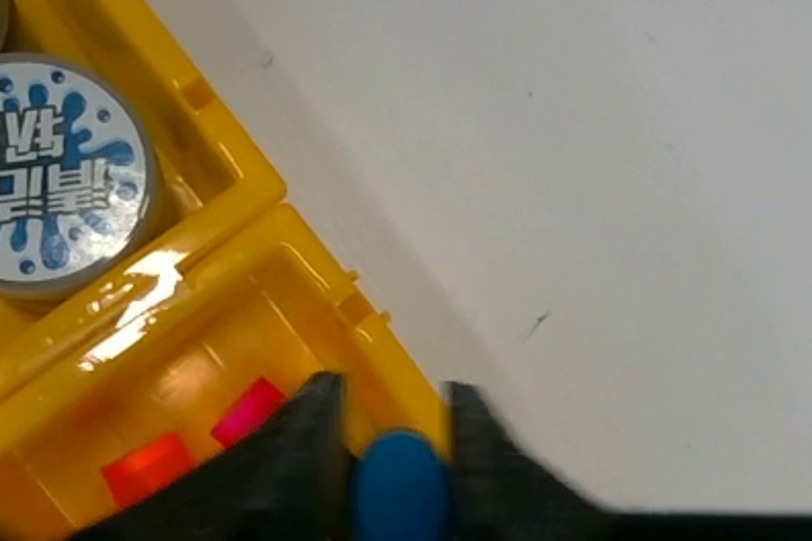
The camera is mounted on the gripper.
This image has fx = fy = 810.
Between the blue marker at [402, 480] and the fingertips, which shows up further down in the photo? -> the blue marker at [402, 480]
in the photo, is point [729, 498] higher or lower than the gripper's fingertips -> lower
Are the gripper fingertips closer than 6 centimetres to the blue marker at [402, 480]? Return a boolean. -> true
